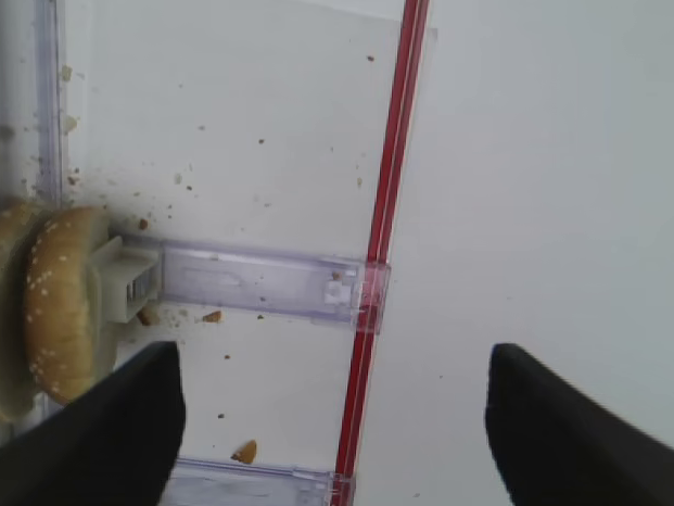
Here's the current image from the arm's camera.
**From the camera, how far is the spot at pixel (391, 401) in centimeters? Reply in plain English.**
From the lens, the spot at pixel (391, 401) is about 29.8cm away.

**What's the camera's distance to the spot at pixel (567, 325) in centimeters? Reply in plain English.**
From the viewpoint of this photo, the spot at pixel (567, 325) is 28.3cm away.

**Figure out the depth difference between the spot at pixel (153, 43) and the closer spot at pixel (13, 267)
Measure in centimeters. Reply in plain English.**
The range offset of the spot at pixel (153, 43) beyond the spot at pixel (13, 267) is 4.2cm.

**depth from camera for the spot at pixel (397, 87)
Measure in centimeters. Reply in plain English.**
The z-distance from the camera to the spot at pixel (397, 87) is 24.6cm.

